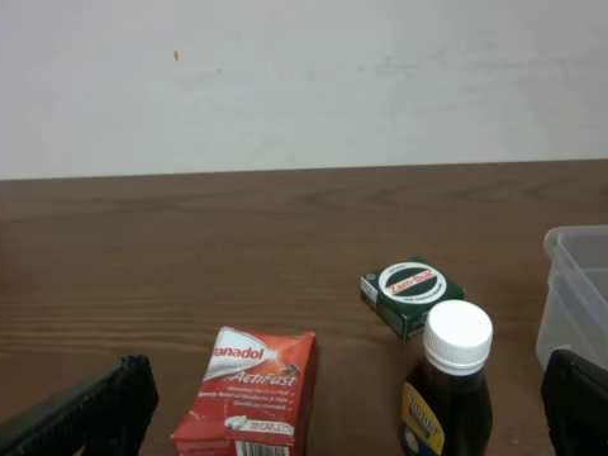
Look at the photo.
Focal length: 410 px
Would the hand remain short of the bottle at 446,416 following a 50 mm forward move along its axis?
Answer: Yes
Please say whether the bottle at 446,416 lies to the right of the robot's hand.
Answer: Yes
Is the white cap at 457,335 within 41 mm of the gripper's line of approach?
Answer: No
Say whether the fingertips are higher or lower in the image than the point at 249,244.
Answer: Lower
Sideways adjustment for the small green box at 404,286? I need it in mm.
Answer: right 55
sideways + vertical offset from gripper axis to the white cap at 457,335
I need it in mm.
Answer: right 53, then down 50
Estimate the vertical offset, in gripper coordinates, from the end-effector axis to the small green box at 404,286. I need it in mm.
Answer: down 123
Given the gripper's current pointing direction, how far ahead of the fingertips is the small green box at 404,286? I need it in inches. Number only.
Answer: 8.5
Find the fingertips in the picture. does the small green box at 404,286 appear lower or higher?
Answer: Higher
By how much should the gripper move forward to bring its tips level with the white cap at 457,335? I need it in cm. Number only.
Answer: 7.2
